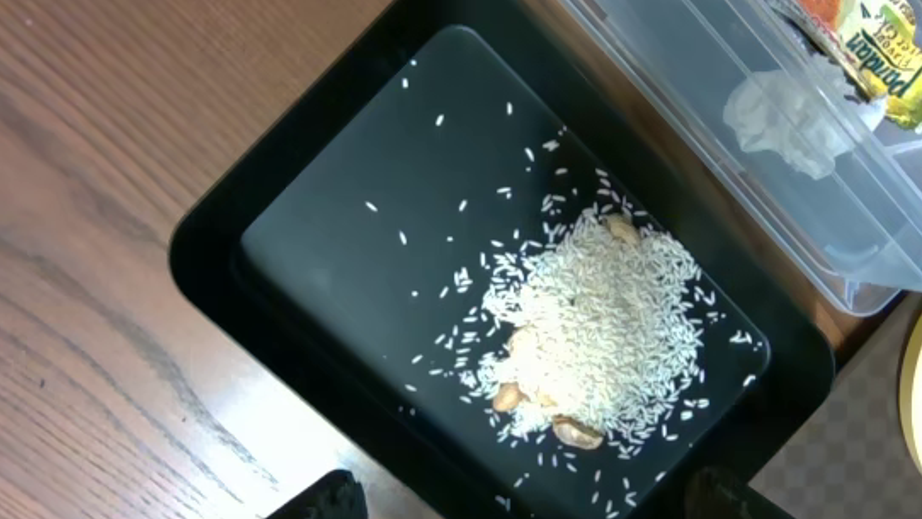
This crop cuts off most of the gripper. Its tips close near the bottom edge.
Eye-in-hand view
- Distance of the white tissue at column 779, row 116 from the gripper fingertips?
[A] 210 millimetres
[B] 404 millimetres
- A
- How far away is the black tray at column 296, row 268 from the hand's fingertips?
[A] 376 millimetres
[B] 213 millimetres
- B
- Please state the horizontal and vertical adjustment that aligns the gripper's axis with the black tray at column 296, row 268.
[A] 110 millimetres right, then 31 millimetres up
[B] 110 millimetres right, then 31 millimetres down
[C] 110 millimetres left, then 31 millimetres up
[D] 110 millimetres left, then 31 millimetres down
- D
